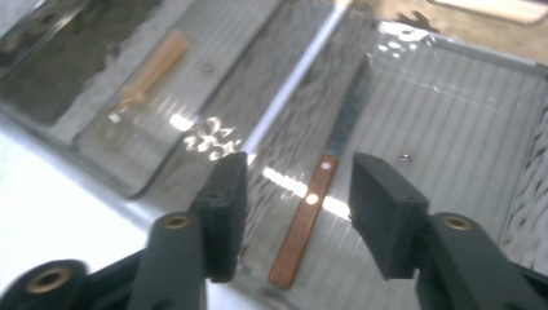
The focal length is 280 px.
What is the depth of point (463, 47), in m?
0.242
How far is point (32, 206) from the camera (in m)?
0.243
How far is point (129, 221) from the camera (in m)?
0.226
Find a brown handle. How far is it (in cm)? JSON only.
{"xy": [282, 275], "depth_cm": 18.9}
